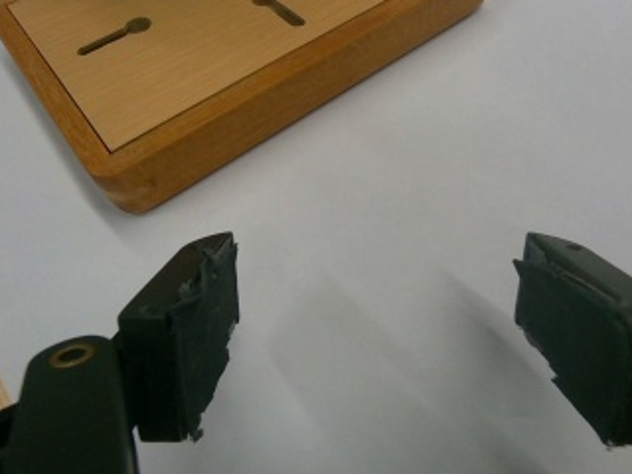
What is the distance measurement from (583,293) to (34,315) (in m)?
0.141

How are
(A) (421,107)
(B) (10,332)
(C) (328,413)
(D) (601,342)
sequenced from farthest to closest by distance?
(A) (421,107), (B) (10,332), (C) (328,413), (D) (601,342)

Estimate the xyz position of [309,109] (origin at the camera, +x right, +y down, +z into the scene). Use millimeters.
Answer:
(-2, -46, 155)

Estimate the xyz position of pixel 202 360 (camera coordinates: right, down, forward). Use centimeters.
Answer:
(-1.9, 2.1, 7.5)

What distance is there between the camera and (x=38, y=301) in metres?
0.132

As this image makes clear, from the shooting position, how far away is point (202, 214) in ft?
0.467

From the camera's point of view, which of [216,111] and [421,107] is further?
[421,107]

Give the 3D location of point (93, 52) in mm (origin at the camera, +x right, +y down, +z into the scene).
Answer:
(-77, -65, 154)

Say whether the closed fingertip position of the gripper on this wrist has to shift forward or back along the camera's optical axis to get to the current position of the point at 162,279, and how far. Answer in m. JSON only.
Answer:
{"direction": "back", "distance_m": 0.036}

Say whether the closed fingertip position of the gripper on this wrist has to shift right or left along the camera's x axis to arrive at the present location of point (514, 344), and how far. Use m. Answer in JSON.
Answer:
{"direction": "right", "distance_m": 0.037}

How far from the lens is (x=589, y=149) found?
0.139m

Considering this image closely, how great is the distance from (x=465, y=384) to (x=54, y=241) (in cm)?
13.2

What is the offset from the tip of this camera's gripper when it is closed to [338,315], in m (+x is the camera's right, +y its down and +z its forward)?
(-0.009, 0.015, 0.008)

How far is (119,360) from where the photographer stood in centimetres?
6.4

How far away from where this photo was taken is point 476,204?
0.133 metres

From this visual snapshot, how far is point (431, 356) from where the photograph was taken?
0.366ft

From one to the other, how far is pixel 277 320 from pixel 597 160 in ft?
0.381

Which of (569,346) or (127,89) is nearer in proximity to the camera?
(569,346)

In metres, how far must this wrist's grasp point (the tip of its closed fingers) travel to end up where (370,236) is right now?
0.021

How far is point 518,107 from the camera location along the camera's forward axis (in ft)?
0.499

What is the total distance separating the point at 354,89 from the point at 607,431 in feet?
0.445

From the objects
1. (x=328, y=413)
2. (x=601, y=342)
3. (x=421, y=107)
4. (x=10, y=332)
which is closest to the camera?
(x=601, y=342)

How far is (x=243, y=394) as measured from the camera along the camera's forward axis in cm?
11.2

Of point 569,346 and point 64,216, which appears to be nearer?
point 569,346

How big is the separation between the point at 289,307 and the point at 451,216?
5.7cm

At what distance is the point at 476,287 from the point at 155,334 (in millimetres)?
89

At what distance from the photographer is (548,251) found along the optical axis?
7.9 centimetres
